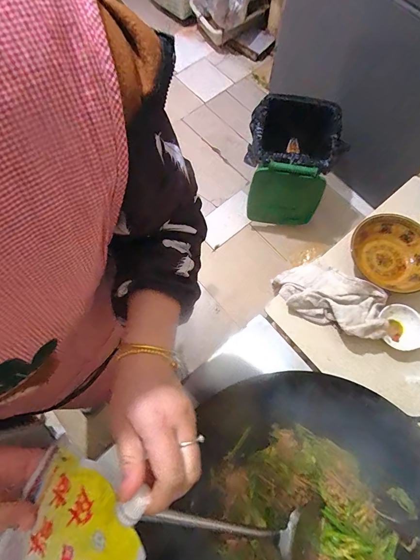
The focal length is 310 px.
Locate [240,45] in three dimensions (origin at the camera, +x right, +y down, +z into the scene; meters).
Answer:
(0.160, -1.234, 1.631)

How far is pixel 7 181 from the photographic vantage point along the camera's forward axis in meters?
0.17

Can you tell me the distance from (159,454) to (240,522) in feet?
1.54

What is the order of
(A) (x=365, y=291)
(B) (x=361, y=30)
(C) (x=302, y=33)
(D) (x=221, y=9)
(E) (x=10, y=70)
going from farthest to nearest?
(D) (x=221, y=9) → (C) (x=302, y=33) → (B) (x=361, y=30) → (A) (x=365, y=291) → (E) (x=10, y=70)

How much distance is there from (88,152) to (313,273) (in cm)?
66.6

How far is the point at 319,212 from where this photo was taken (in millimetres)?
1696

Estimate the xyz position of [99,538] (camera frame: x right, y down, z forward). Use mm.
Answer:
(-86, 201, 240)

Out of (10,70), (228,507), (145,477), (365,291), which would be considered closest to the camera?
(10,70)

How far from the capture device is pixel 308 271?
0.77 meters

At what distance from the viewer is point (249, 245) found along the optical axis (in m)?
1.54

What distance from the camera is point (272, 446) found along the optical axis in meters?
0.61

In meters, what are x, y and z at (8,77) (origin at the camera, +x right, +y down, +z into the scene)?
(-0.101, -0.102, 0.155)

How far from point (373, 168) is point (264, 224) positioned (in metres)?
0.56

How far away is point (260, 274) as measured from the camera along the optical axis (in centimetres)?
148.2

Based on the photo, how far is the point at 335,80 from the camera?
1.30 metres

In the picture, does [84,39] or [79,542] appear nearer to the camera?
[84,39]

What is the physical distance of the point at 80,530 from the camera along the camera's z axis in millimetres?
250

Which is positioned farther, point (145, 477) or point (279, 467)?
point (279, 467)

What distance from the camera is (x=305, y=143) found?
1.29 m

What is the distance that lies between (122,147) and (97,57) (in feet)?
0.16

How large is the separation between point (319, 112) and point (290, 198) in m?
0.34

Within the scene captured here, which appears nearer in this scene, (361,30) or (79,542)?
(79,542)

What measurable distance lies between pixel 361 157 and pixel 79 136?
1.59 m
